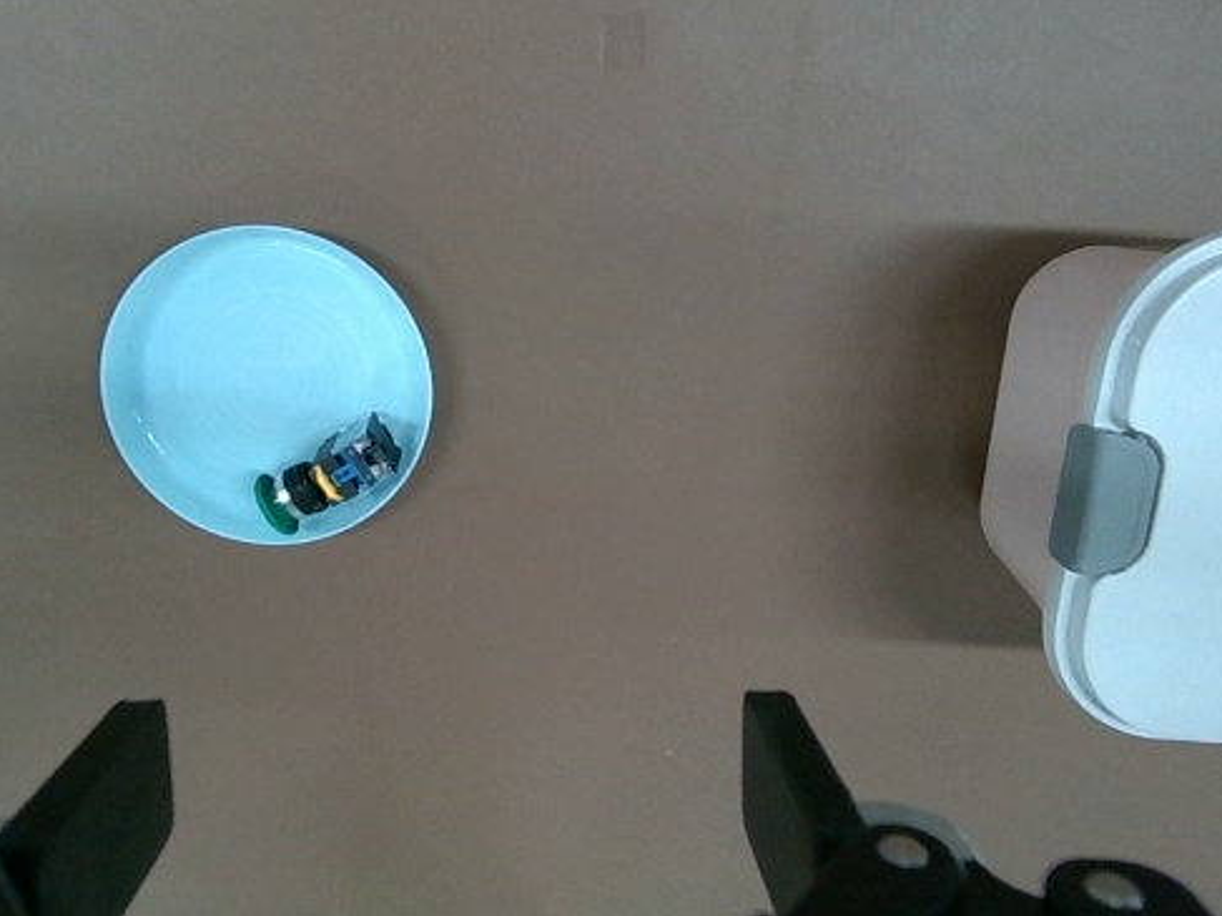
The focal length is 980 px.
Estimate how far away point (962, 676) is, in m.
0.602
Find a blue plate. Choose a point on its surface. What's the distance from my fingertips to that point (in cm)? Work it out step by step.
Where the fingertips would meet: at (463, 714), depth ≈ 16.4 cm
Blue plate: at (257, 337), depth ≈ 55.0 cm
Ahead = object depth - fingertip depth = 55.0 - 16.4 = 38.6 cm
Right of the fingertips ≈ -14.1 cm
Down from the fingertips ≈ -6.8 cm
Straight-line distance = sqrt(ahead^2 + right^2 + down^2) = sqrt(38.6^2 + (-14.1)^2 + (-6.8)^2) = 41.7 cm
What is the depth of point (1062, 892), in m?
0.096
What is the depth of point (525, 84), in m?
0.520
